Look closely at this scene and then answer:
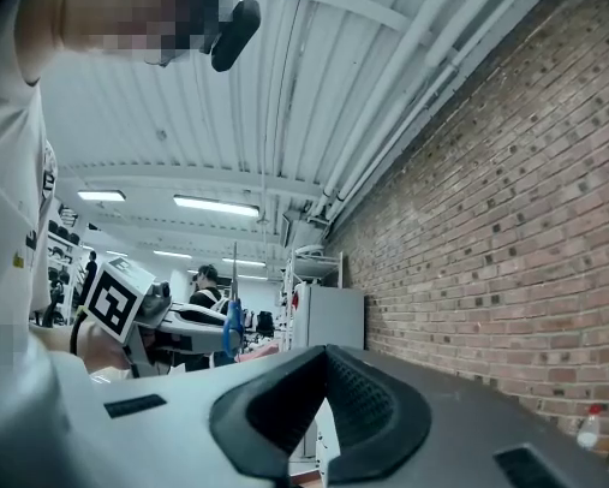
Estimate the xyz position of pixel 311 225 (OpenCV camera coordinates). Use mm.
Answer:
(109, -290, 2808)

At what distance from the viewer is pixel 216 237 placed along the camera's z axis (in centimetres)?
402.9

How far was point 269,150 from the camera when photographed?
6.135ft

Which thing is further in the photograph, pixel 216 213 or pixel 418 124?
pixel 216 213

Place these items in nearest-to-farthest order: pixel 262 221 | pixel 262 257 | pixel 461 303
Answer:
1. pixel 461 303
2. pixel 262 221
3. pixel 262 257

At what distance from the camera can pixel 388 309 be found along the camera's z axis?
1.223 m

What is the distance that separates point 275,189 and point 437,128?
72.33 inches

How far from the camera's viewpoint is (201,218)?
3.645 meters

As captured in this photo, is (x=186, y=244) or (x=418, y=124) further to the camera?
(x=186, y=244)

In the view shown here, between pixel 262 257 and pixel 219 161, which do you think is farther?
pixel 262 257

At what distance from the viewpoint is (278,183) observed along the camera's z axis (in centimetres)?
230.5

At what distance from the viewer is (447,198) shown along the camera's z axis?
824mm

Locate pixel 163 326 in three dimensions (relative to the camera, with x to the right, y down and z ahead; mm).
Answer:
(-167, 92, 175)

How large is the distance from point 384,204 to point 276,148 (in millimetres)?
1306

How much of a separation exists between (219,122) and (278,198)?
1.390 meters

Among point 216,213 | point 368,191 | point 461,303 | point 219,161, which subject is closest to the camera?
point 461,303

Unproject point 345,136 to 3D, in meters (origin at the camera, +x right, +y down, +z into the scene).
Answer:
(0.384, -1.080, 1.650)

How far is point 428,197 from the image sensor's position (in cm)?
97.9

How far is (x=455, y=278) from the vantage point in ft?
2.333

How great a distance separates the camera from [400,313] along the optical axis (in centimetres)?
108.2

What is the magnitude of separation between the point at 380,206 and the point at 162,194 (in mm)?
3570

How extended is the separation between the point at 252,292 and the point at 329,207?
11.421 ft

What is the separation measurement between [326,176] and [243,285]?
381.7cm
